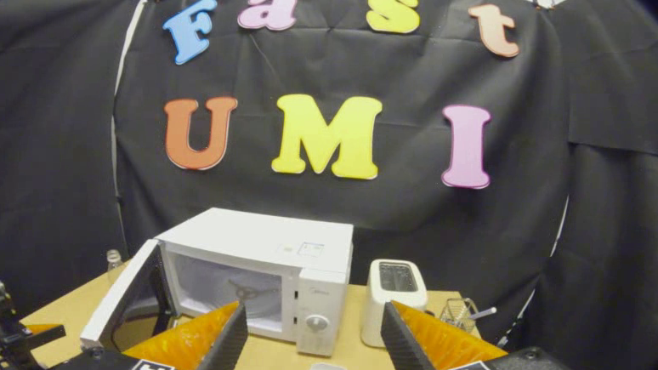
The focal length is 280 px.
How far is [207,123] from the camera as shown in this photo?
92.8cm

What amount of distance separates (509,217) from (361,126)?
635 millimetres

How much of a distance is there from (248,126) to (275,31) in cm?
43.2

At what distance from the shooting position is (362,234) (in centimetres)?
91.8

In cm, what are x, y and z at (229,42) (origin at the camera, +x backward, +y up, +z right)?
(-86.8, 63.4, -36.6)

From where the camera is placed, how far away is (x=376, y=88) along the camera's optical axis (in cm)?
85.6

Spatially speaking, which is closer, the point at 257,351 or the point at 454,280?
the point at 257,351

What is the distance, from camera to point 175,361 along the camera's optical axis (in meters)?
0.069

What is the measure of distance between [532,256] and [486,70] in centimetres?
78.6

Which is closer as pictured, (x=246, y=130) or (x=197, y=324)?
(x=197, y=324)

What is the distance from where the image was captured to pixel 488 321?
2.885ft

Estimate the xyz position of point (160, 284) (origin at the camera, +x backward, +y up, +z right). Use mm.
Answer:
(-463, -237, -358)

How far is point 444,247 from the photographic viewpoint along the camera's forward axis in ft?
2.871

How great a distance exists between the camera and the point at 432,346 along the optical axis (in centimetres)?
9.1

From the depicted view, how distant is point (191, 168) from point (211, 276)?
53.0cm

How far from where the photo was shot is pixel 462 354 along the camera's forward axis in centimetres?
7.9

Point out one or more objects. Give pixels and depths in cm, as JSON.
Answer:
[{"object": "toaster", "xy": [394, 289], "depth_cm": 55.2}]

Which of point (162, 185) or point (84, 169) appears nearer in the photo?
point (84, 169)
